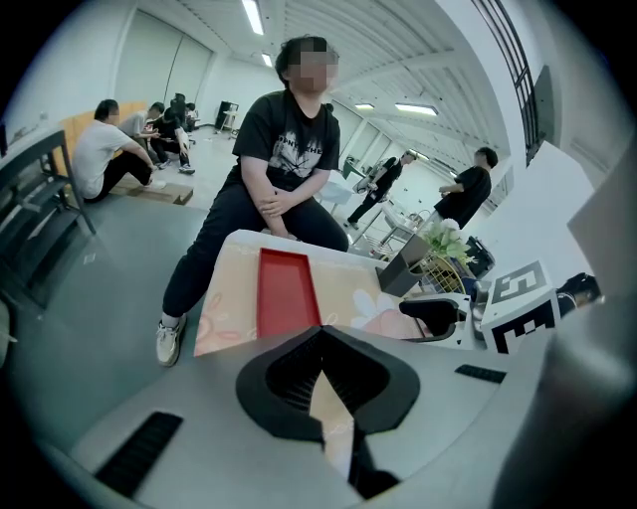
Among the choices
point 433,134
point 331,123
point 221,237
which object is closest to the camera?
point 221,237

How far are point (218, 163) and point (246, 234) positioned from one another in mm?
2949

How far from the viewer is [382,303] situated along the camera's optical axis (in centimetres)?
35.6

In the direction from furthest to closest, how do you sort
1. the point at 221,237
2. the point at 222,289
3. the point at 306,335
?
the point at 221,237 → the point at 222,289 → the point at 306,335

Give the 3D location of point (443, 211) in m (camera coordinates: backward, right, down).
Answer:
(-1.192, 1.205, -0.413)

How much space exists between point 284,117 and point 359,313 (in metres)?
0.665

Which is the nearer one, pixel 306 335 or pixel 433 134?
pixel 306 335

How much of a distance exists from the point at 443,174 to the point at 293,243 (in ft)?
20.502

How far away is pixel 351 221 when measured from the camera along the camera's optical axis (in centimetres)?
278.5

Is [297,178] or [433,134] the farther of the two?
[433,134]

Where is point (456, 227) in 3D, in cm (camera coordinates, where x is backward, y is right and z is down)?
(-33.7, 38.8, -7.5)

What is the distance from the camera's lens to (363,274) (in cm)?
40.0

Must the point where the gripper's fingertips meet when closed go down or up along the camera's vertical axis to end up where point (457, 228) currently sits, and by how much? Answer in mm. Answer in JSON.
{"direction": "up", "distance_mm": 126}

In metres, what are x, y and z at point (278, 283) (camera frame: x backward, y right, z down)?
(-0.262, -0.074, 0.055)

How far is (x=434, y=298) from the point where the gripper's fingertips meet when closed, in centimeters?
17.4

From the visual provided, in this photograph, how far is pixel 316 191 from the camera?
68.0 cm

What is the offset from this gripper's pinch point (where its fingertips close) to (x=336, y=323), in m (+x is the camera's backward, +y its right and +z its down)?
(-0.154, 0.024, 0.077)

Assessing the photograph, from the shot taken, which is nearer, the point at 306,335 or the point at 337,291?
the point at 306,335

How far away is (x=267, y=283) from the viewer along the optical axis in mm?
252

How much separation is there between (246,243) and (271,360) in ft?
0.896

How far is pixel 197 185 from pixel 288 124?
6.387ft

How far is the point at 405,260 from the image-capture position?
37.4cm

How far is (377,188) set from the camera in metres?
2.238

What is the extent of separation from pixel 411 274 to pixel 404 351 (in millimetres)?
348

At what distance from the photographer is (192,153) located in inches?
78.66

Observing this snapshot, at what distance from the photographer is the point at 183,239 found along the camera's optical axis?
85.7 cm

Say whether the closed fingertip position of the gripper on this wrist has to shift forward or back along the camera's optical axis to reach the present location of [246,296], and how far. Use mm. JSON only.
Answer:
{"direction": "forward", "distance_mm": 111}
